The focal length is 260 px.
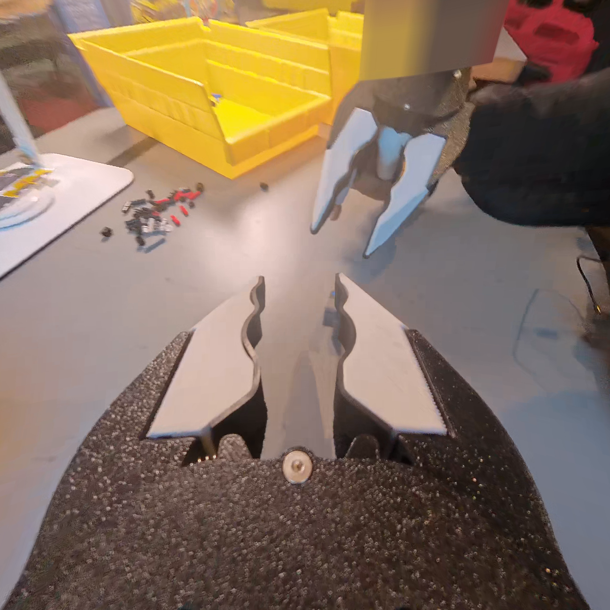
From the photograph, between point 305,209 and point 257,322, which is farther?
point 305,209

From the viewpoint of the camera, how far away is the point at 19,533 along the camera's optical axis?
0.14 meters

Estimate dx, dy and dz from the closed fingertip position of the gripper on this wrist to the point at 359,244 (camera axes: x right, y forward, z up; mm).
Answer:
(59, 121, 50)

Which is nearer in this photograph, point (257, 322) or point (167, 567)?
point (167, 567)

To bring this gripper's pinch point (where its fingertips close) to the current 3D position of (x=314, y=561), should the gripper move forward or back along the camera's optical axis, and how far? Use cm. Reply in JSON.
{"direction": "back", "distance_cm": 11.2}

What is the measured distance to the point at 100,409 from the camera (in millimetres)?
173

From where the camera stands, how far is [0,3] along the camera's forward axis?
0.21m

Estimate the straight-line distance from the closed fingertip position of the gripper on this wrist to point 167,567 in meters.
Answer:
0.13

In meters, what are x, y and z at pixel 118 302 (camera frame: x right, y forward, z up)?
(-0.162, 0.223, 0.002)

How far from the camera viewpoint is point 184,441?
61mm

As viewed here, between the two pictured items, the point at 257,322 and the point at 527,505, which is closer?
the point at 527,505

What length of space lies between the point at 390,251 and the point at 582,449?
203mm

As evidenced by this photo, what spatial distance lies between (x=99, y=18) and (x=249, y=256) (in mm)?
490

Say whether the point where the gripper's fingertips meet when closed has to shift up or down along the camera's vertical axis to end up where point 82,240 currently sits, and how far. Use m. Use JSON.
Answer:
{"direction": "up", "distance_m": 0.053}

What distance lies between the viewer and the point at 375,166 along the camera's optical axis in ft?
0.82

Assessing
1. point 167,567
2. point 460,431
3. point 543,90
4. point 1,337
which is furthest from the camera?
point 543,90

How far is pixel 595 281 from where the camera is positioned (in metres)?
0.25

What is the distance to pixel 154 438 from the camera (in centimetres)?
6.1

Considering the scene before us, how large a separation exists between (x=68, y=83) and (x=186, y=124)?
7.030ft

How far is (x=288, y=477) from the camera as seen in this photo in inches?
2.01

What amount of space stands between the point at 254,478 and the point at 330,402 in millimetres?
137

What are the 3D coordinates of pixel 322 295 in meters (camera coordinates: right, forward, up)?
(0.016, 0.233, 0.009)

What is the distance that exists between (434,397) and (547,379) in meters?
0.19

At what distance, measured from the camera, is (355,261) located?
25.9 cm

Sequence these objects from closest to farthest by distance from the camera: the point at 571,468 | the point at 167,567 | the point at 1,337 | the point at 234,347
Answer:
the point at 167,567
the point at 234,347
the point at 571,468
the point at 1,337

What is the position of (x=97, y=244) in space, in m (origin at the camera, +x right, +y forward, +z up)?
(-0.214, 0.264, 0.062)

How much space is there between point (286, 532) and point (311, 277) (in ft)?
0.70
